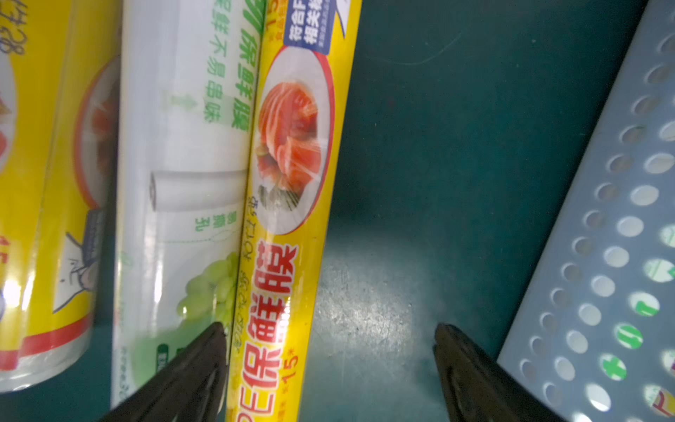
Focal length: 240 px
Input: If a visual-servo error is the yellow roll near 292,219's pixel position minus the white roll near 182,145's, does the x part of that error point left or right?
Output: Right
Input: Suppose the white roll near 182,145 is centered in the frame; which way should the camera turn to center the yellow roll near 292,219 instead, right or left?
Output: Right
